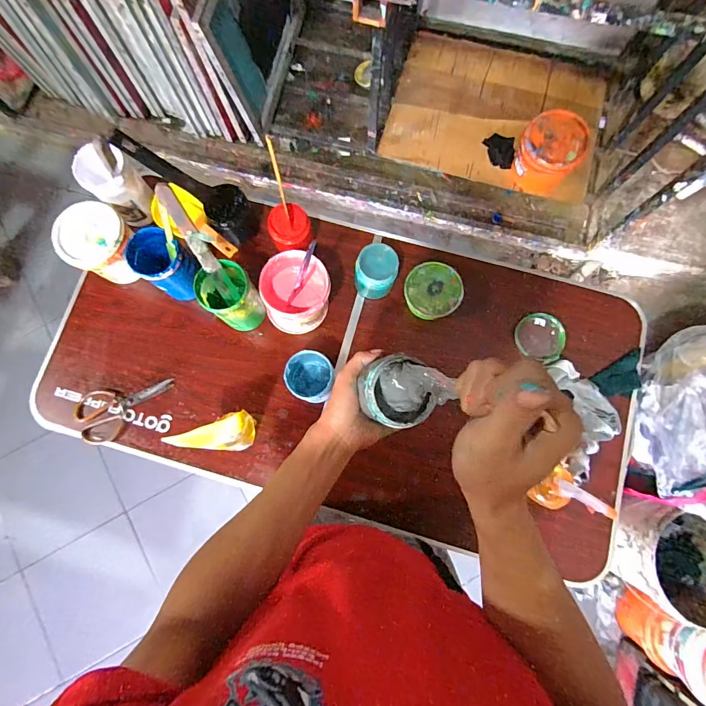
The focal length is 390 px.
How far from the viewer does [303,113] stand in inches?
61.81

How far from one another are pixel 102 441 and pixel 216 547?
51.8 cm

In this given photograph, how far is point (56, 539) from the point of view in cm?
139.3

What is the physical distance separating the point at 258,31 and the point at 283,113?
26.8 cm

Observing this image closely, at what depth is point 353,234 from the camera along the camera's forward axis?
2.708 feet

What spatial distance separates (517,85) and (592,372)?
52.35 inches

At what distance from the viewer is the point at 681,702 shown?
107.6 cm

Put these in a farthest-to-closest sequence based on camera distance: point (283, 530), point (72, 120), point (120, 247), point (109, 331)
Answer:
point (72, 120) > point (109, 331) > point (120, 247) > point (283, 530)

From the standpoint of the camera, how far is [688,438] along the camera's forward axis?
102.9cm

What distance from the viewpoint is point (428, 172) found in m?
1.50

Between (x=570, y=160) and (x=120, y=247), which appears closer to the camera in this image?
(x=120, y=247)

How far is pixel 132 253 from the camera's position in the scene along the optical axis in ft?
2.31

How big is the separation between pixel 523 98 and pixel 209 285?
1505 mm

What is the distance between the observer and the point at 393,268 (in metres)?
0.74

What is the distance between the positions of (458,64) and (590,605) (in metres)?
2.07

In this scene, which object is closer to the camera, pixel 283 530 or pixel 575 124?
pixel 283 530

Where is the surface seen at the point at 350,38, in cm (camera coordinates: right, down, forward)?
(-1.1, -127.3, 156.2)

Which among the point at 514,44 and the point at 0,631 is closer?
the point at 0,631

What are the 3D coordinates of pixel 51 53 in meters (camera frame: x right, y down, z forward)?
(-1.003, -0.994, 1.281)

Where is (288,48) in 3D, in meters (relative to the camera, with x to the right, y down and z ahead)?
(-0.257, -1.217, 1.542)

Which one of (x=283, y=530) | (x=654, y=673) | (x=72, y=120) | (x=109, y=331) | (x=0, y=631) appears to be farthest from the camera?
(x=72, y=120)

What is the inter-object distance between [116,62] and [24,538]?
1.71 meters

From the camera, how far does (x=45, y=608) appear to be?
1.36 metres
